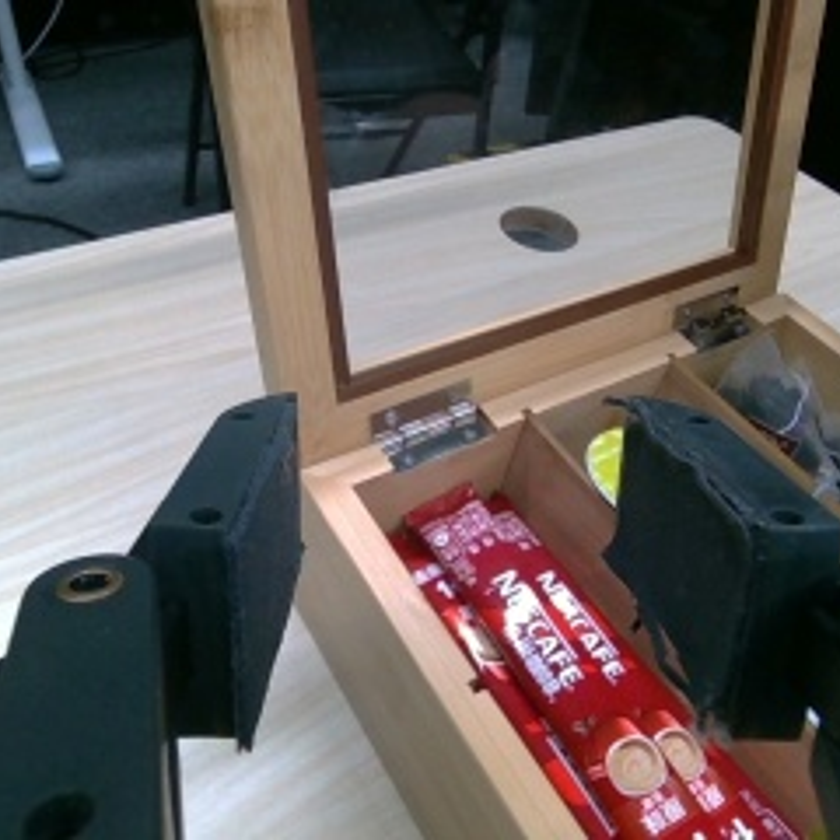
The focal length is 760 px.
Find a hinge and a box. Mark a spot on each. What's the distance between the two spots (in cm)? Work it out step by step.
Hinge: pixel (432, 425), depth ~ 24.4 cm
Box: pixel (670, 260), depth ~ 29.3 cm
Difference in the image plane ~ 11.3 cm
Depth difference = 29.3 - 24.4 = 4.9 cm
Straight-line distance = sqrt(difference in the image plane**2 + depth difference**2) = sqrt(11.3**2 + 4.9**2) = 12.3 cm
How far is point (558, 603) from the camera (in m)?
0.227
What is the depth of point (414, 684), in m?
0.195
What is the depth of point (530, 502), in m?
0.262
